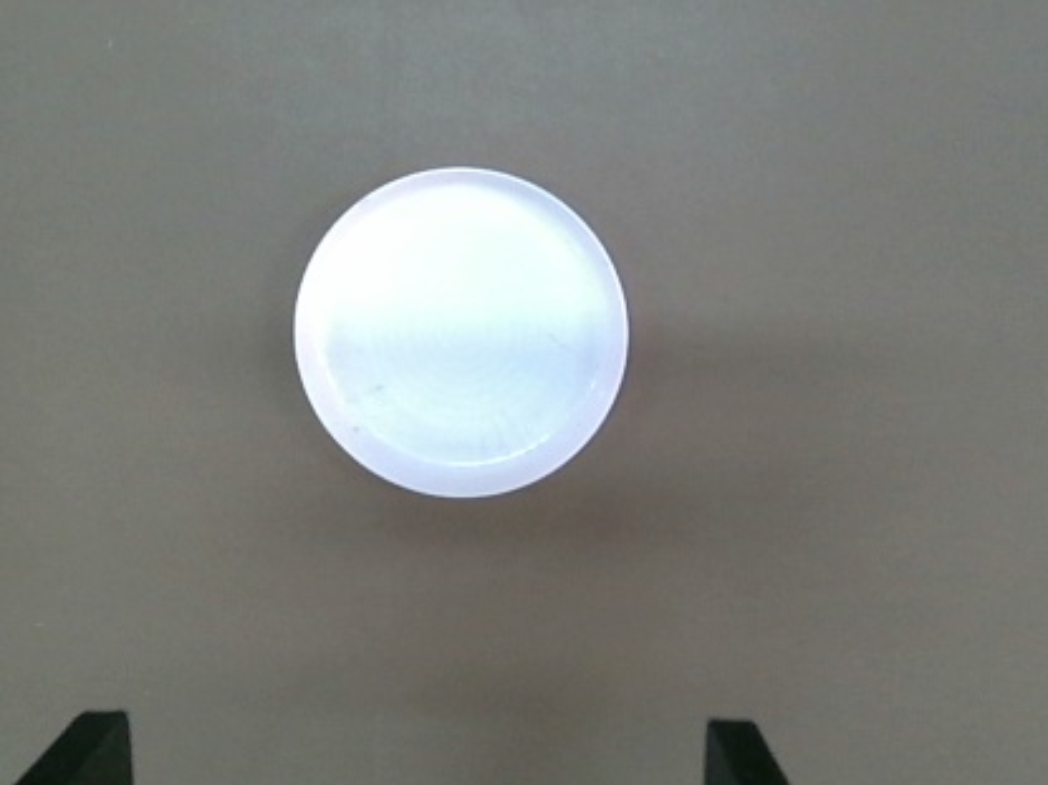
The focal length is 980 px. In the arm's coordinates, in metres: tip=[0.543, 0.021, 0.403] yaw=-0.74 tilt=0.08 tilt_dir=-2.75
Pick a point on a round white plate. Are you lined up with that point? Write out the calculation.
Round white plate: pixel (460, 334)
Going straight down, the gripper lands at: (488, 361)
Gap right in the image ≈ -0.015 m
Gap up in the image ≈ 0.016 m
Image right, in the arm's axes = (cos(yaw), sin(yaw)) = (cos(-0.74), sin(-0.74)) = (0.738, -0.674)
Image up, in the arm's axes = (-sin(yaw), cos(yaw)) = (0.674, 0.738)
Move = gap right × image right + gap up × image up = -0.015 × (0.738, -0.674) + 0.016 × (0.674, 0.738) = (0.000, 0.022) m
New position = tip + move = (0.543, 0.021) + (0.000, 0.022) = (0.543, 0.043) m
Length of the move = √(0.000² + 0.022²) = 0.022 m
Lined up (within 0.02 m)? 0.022 ≥ 0.02, so no
